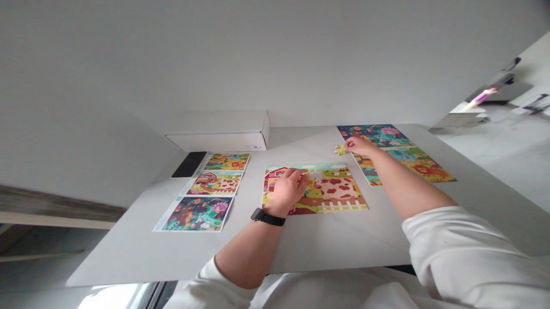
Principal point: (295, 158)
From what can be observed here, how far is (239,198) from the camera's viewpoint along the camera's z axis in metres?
0.432

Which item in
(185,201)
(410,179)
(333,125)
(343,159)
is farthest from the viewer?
(333,125)

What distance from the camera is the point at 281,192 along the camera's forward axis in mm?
366

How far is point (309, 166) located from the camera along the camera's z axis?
53.0cm

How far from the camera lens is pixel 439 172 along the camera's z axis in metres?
0.518

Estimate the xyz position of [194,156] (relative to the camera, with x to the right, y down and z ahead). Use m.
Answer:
(-0.423, -0.011, 0.566)

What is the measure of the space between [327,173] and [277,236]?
297 millimetres

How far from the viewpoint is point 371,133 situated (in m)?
0.702

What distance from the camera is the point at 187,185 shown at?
471mm

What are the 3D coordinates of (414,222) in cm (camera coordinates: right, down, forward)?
(23.9, 17.0, 27.1)

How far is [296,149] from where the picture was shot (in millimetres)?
605

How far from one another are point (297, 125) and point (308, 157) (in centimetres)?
29.9

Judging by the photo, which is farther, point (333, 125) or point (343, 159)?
point (333, 125)

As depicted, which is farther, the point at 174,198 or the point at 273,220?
the point at 174,198

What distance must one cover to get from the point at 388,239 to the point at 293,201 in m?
0.272

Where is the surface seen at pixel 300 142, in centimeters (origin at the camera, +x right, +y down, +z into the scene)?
(2.6, -10.4, 64.6)

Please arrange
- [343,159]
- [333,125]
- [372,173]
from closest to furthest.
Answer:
1. [372,173]
2. [343,159]
3. [333,125]

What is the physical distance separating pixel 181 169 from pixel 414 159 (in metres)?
0.936

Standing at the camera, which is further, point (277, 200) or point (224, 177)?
point (224, 177)

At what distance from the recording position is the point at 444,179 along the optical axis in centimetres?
49.5

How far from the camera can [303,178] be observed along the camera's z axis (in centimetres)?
39.5

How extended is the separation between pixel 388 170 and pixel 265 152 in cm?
44.6

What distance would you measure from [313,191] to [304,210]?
3.20 inches
